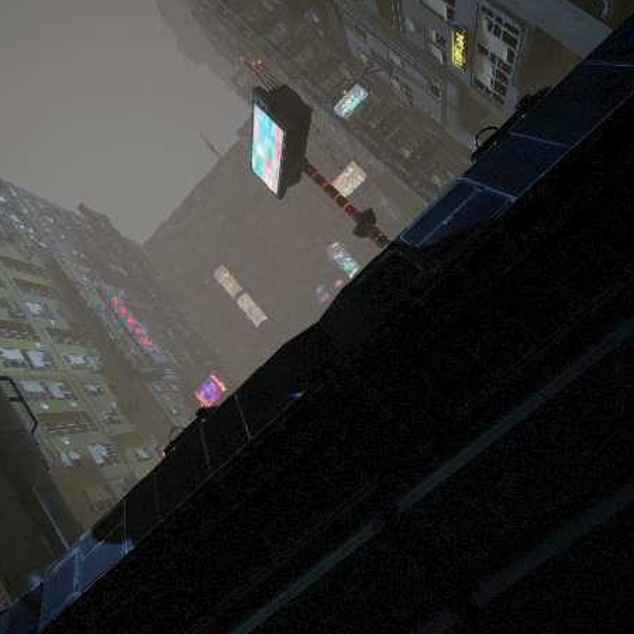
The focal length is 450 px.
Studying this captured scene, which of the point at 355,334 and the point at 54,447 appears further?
the point at 54,447

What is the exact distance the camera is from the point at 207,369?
50658mm

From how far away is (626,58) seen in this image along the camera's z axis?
493cm

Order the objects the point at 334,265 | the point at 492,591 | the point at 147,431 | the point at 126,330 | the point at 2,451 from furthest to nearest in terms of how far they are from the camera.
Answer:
1. the point at 334,265
2. the point at 126,330
3. the point at 147,431
4. the point at 2,451
5. the point at 492,591

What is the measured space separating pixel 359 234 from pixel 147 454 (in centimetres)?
2932

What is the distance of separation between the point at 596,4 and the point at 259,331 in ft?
182

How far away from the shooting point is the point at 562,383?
391cm

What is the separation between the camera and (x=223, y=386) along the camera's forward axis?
4977cm

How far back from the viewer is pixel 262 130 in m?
17.0

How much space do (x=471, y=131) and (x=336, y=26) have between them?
12.5m

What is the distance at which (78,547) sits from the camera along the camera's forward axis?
5971mm

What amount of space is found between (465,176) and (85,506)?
28.3 metres

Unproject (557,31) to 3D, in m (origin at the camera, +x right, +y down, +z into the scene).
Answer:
(7.31, -8.72, 15.51)

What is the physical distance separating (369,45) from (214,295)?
4852cm

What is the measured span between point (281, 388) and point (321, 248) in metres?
63.7

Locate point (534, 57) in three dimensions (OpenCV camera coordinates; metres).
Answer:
(7.67, -9.21, 17.84)

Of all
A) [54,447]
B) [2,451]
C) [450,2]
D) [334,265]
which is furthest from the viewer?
[334,265]

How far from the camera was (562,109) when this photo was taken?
506cm

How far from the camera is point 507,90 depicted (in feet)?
65.1

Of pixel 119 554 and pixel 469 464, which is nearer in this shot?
pixel 469 464

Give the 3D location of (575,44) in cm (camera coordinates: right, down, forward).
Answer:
(776, -821, 1531)

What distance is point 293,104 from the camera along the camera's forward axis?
1655 cm

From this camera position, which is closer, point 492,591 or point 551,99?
point 492,591
